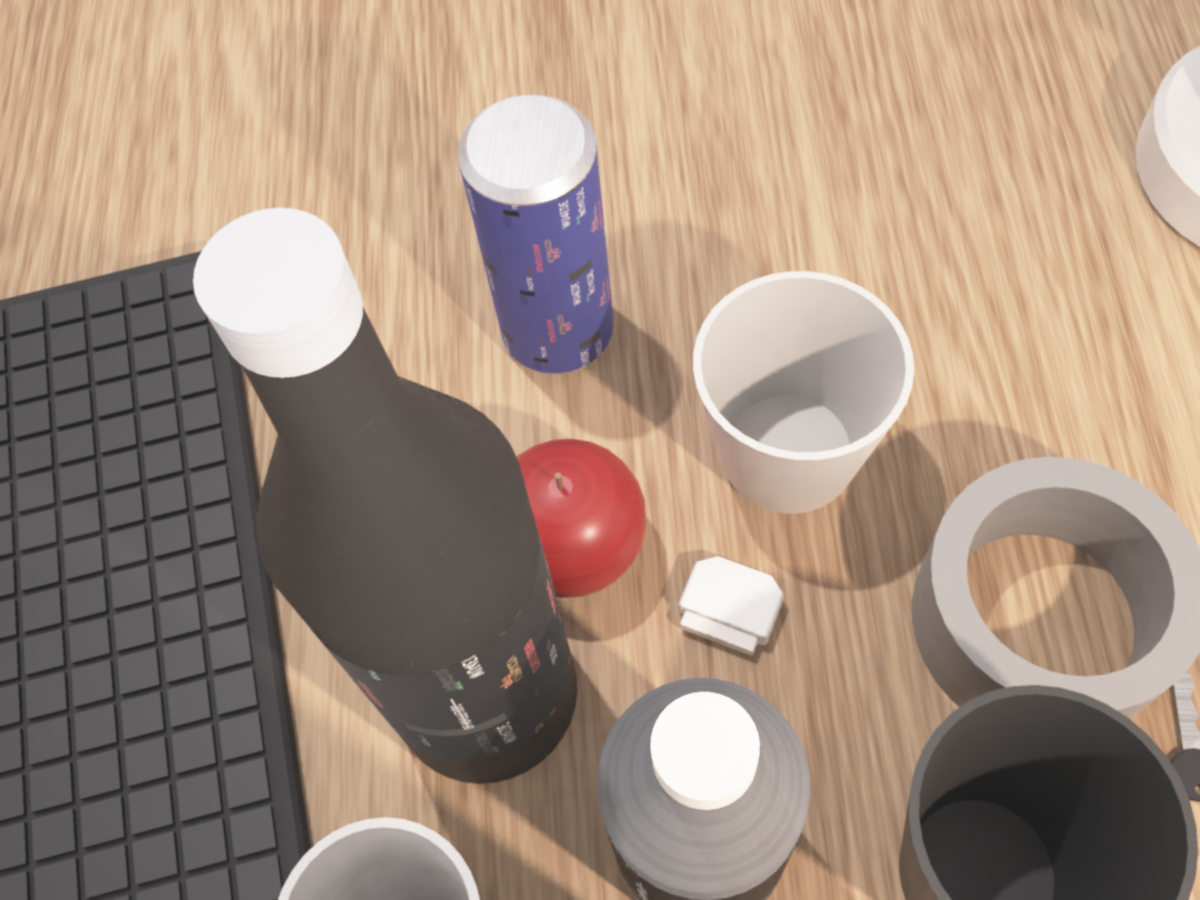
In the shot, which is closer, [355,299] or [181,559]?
[355,299]

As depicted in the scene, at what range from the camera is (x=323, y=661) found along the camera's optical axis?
528mm

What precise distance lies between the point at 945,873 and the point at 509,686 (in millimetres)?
189

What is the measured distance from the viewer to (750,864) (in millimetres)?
373

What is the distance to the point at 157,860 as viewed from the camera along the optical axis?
0.48m

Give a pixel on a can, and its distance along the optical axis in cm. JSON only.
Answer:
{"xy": [540, 229], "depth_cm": 48.1}

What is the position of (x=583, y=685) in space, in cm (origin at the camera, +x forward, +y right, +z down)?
(51.6, -0.7, 9.7)

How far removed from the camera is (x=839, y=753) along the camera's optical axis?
0.50 m

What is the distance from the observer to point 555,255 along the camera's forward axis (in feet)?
1.63

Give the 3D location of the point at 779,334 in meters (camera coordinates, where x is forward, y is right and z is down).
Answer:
(0.533, 0.076, -0.049)

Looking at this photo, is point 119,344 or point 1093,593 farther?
point 119,344

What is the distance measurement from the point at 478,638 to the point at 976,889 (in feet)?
0.76

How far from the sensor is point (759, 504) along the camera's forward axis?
0.54 m

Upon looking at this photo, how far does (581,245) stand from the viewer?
19.76 inches

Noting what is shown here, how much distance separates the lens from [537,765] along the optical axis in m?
0.50

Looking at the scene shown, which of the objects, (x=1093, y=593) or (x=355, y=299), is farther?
(x=1093, y=593)

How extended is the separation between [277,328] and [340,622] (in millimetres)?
115

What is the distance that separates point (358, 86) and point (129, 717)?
35.0 cm
